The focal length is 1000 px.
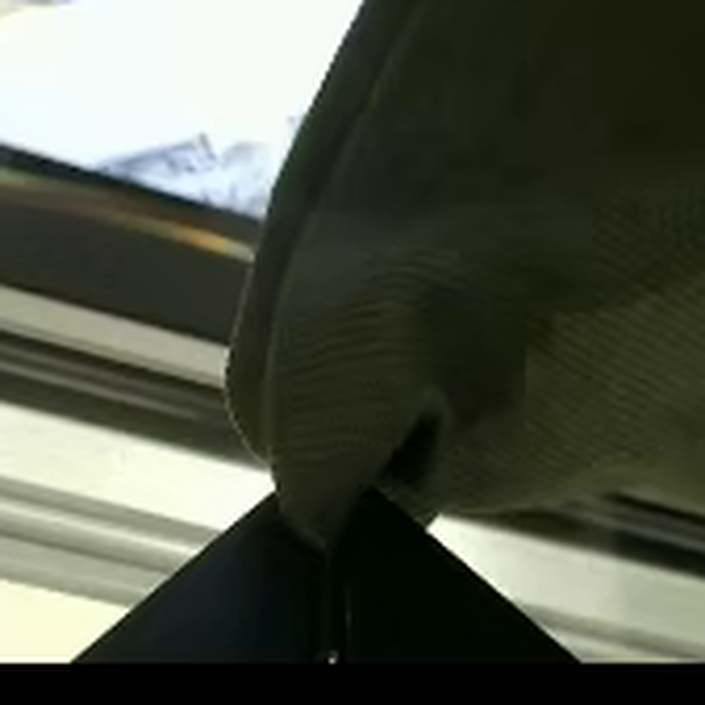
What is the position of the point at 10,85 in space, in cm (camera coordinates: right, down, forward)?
(-8.2, -6.4, 23.5)

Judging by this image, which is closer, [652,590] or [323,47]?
[323,47]

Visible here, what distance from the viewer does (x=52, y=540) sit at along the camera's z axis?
0.305 meters

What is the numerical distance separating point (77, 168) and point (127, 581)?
0.439ft

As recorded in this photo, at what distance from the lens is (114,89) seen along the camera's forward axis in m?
0.236

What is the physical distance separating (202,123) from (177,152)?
0.011 metres

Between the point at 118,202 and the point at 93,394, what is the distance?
59mm

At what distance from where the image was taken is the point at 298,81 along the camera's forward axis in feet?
0.775

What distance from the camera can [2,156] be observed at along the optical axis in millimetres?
248

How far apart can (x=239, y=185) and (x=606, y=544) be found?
157 millimetres

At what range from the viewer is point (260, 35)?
22.7 cm

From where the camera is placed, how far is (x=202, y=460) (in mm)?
293

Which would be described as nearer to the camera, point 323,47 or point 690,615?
point 323,47

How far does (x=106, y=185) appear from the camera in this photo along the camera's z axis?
25.4cm

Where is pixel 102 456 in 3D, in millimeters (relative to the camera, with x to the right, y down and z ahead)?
(-73, 31, 291)

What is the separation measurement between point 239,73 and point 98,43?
3.3 centimetres

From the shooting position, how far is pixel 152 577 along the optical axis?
1.021 feet

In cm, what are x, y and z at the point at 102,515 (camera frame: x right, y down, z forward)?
(-7.6, 4.9, 30.1)

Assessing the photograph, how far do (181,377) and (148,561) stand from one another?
0.214 feet

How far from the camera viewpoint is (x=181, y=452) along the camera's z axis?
0.291 meters
